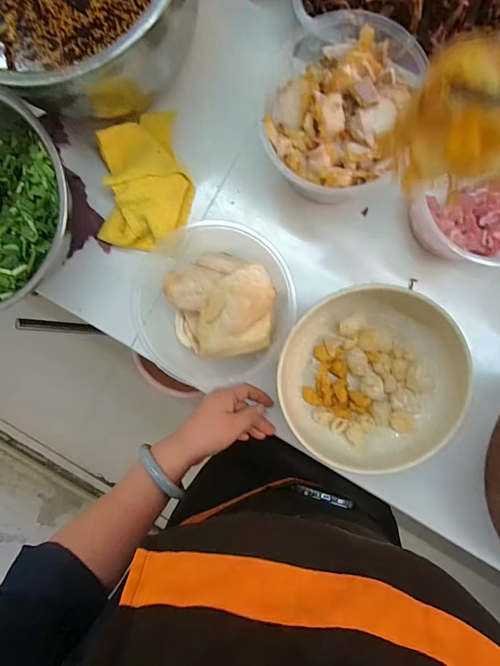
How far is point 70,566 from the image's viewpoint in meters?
0.322

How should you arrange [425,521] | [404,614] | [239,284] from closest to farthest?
[404,614] → [239,284] → [425,521]

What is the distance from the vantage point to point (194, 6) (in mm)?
423

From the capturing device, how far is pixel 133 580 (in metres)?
0.217

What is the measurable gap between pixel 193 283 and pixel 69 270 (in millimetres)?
210

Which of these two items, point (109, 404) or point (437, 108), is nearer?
point (437, 108)

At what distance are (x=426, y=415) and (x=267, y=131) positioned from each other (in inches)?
14.06

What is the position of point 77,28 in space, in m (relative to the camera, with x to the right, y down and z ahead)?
(-0.169, -0.298, 0.383)

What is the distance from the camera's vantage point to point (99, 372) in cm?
136.8

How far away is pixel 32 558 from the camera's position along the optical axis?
32.5 centimetres

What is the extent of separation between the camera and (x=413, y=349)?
16.95 inches

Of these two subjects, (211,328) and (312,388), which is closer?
(211,328)

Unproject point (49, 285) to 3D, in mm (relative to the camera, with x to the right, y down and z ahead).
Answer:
(-270, -62, 507)

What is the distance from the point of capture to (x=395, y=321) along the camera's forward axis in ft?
1.440

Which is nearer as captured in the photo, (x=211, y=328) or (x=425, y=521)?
(x=211, y=328)

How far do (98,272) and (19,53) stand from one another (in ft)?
0.763

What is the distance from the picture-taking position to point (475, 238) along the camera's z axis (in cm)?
40.5

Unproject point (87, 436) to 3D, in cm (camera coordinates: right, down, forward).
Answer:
(-60.8, 39.1, 137.4)

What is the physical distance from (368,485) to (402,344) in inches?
7.76

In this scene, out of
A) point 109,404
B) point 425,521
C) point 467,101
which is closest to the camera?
point 467,101

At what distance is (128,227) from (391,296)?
332 mm

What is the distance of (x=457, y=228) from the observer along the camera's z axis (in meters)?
0.412

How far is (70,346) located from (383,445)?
1.266 meters
